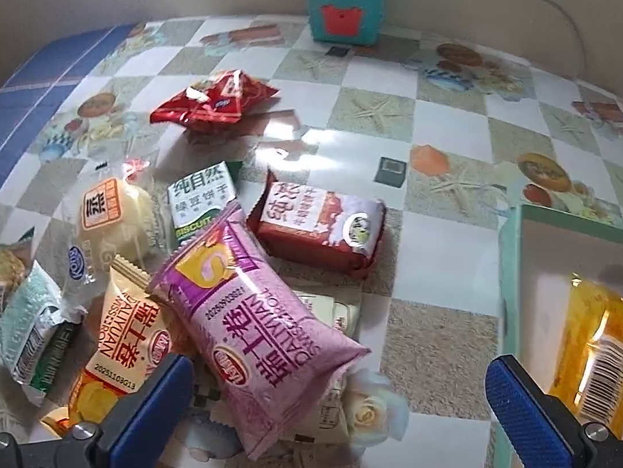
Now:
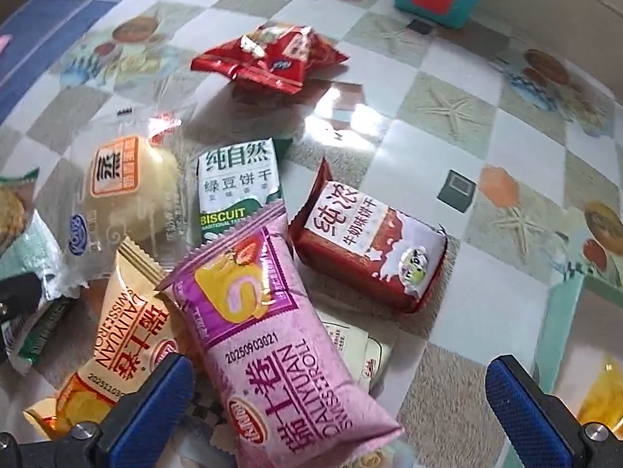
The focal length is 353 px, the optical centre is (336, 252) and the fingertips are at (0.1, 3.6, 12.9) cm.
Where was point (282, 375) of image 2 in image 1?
[252, 317]
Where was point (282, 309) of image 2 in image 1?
[245, 269]
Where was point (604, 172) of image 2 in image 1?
[531, 127]
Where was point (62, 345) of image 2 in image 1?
[70, 370]
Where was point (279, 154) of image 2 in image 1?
[233, 174]
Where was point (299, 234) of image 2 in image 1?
[257, 226]
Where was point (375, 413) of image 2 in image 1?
[339, 339]
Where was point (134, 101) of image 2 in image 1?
[107, 158]
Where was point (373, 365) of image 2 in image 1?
[343, 321]
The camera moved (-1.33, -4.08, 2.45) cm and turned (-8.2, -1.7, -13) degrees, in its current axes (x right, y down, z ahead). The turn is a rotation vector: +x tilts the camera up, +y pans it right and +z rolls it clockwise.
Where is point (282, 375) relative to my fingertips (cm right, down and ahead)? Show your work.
Same point in image 1: (252, 317)
Lens distortion: small
Without the rotation = (252, 317) rotated by (8.2, 1.7, 13) degrees = (257, 247)
Shift in y = 247 - 375 = -128 px
Pixels from centre = 247 - 252 = -5 px
Depth = (focal length · move down - pixels from centre · move ahead) / shift = (353 · (-4.08) - (-5) · 2.45) / (-128) = (-1440.24 - (-12.25)) / (-128) = -1427.99 / (-128) = 11.2 cm
Right of the camera ≈ -1.8 cm
Down from the camera ≈ 4.1 cm
Offset = (right, down, depth) - fingertips = (-1.8, 4.1, 11.2) - (0.1, 3.6, 12.9) = (-1.9, 0.5, -1.7) cm
Between the fingers? yes
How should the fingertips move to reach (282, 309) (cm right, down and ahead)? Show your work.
Same point in image 1: (245, 269)
Lens distortion: small
Without the rotation = (245, 269) rotated by (8.2, 1.7, 13) degrees = (260, 199)
Shift in y = 199 - 309 = -110 px
Pixels from centre = 199 - 252 = -53 px
Depth = (focal length · move down - pixels from centre · move ahead) / shift = (353 · (-4.08) - (-53) · 2.45) / (-110) = (-1440.24 - (-129.85)) / (-110) = -1310.39 / (-110) = 11.9 cm
Right of the camera = (x - centre x) · depth / focal length = (282 - 336) · 11.9 / 353 = -1.8 cm
Down from the camera = (y - centre y) · depth / focal length = (309 - 252) · 11.9 / 353 = 1.9 cm
Offset = (right, down, depth) - fingertips = (-1.8, 1.9, 11.9) - (0.1, 3.6, 12.9) = (-1.9, -1.7, -1.0) cm
Between the fingers? no
